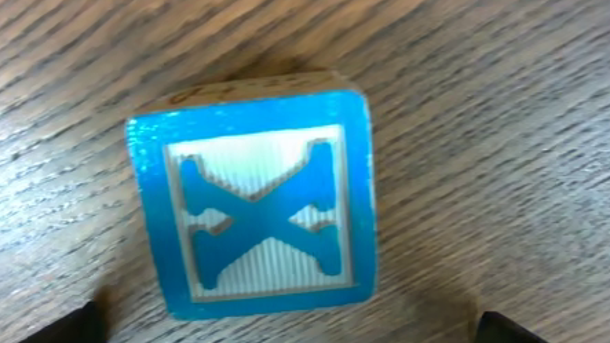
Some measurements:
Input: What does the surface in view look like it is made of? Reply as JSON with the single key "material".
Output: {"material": "wood"}
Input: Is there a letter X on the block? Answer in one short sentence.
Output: Yes, the block has a letter X on its face.
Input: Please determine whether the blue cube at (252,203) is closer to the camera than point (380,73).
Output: yes
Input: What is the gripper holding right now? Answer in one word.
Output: Nothing
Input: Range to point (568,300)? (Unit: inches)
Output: about 3.8 inches
